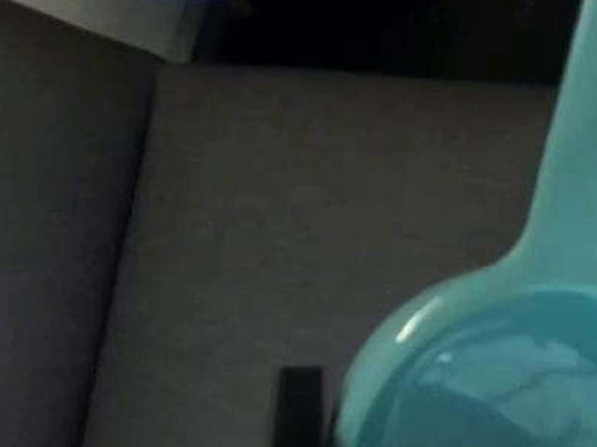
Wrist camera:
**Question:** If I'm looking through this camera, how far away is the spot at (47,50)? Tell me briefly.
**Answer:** The depth of the spot at (47,50) is 154.9 centimetres.

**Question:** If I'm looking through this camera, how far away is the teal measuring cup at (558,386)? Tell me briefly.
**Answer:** The depth of the teal measuring cup at (558,386) is 15.9 centimetres.

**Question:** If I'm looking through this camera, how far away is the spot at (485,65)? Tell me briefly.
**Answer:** The depth of the spot at (485,65) is 174.0 centimetres.

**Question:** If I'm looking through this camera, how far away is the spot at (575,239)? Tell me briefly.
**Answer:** The depth of the spot at (575,239) is 15.1 centimetres.

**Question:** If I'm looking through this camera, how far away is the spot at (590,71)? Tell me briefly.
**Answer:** The depth of the spot at (590,71) is 15.3 centimetres.

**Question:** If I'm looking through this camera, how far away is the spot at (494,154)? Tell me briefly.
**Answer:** The depth of the spot at (494,154) is 121.3 centimetres.

